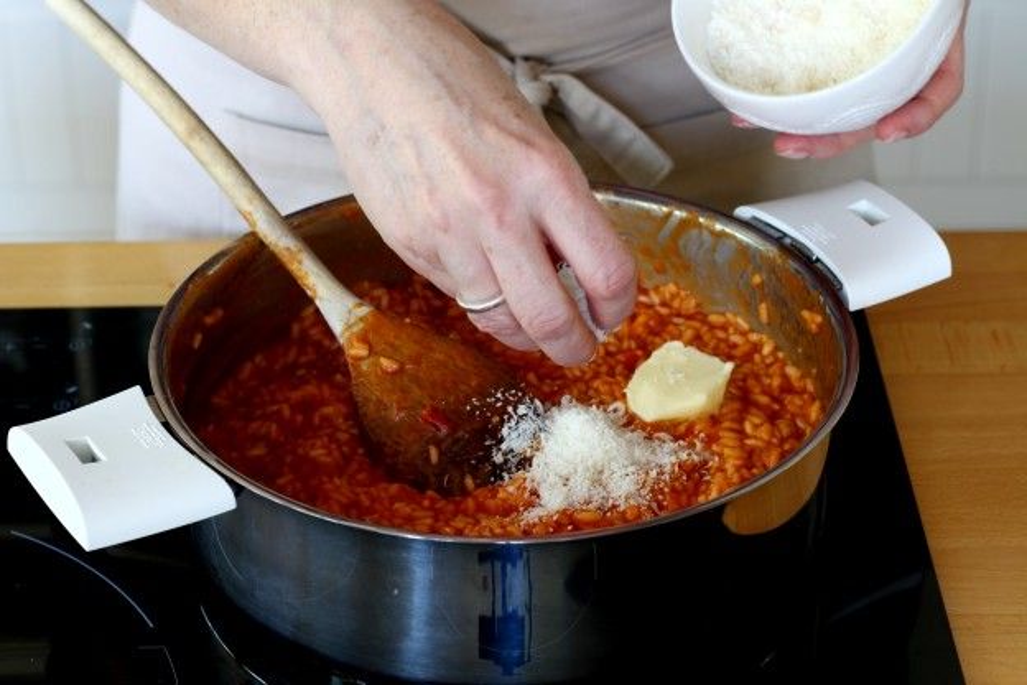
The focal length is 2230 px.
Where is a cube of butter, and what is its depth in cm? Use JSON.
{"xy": [677, 384], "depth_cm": 86.8}
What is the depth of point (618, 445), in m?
0.822
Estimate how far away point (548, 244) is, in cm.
74.8
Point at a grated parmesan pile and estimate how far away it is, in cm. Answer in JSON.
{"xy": [586, 456], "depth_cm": 81.5}
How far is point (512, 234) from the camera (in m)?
0.729
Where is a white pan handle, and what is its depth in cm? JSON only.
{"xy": [858, 239], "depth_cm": 87.2}
